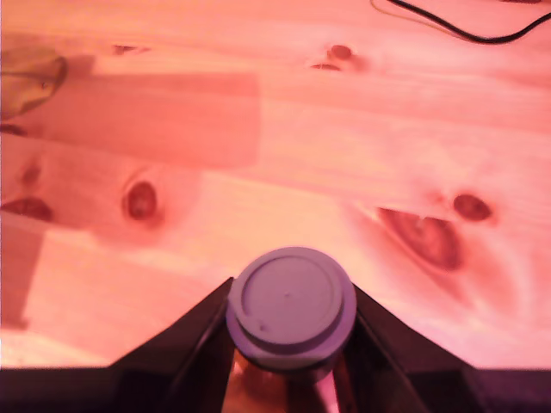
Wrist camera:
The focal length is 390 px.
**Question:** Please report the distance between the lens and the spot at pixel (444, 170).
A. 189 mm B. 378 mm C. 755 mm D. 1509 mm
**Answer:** A.

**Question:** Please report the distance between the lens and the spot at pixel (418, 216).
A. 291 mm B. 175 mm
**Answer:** B.

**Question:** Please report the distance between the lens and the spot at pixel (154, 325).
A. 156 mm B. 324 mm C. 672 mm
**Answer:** A.

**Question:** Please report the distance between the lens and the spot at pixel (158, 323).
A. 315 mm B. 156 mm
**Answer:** B.

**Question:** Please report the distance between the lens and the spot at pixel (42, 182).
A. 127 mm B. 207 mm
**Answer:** B.

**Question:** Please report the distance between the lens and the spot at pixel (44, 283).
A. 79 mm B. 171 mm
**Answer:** B.

